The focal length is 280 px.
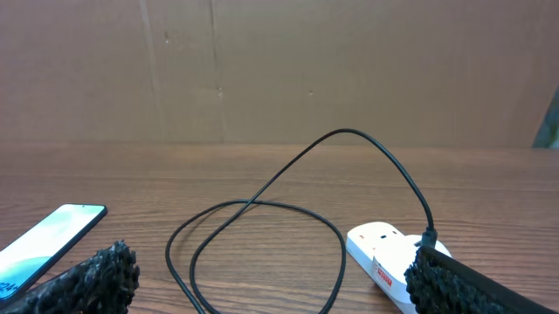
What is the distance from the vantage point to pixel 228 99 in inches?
23.95

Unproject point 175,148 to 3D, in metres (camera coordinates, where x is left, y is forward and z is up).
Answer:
(0.225, 0.625, 0.016)

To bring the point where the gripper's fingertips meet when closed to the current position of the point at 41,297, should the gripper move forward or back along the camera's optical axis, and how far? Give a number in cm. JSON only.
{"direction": "back", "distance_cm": 3.6}

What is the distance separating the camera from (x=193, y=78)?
596mm

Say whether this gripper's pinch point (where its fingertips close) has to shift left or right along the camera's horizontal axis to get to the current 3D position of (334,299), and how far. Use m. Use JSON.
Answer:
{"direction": "right", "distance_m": 0.058}

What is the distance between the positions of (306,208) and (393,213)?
12.5 cm

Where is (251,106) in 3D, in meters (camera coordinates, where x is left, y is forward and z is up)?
(0.055, 0.610, 0.105)

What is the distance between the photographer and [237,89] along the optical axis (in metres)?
0.60

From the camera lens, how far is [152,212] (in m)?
0.42

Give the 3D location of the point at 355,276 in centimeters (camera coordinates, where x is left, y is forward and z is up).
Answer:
(-8.5, 30.7, -13.2)

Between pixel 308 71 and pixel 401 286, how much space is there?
0.43 m

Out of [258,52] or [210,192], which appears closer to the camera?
[210,192]

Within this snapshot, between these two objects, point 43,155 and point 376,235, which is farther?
point 43,155

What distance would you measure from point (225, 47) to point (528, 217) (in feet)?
1.87

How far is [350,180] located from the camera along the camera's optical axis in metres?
0.49

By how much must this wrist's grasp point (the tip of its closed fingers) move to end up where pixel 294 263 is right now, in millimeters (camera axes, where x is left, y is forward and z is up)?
(-21, 232, -90)

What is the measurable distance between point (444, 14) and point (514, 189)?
0.33 metres

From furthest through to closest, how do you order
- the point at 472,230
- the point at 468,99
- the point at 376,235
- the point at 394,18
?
the point at 468,99
the point at 394,18
the point at 472,230
the point at 376,235

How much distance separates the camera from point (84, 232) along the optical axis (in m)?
0.38

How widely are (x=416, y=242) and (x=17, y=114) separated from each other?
0.87 m

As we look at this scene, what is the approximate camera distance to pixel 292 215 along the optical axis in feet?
1.34

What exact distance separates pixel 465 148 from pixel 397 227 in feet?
1.11

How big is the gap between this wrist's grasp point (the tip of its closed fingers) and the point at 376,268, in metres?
0.21

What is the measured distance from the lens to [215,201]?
1.447ft

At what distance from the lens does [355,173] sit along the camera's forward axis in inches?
20.15

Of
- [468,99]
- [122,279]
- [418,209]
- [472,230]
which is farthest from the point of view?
[468,99]

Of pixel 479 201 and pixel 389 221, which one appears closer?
pixel 389 221
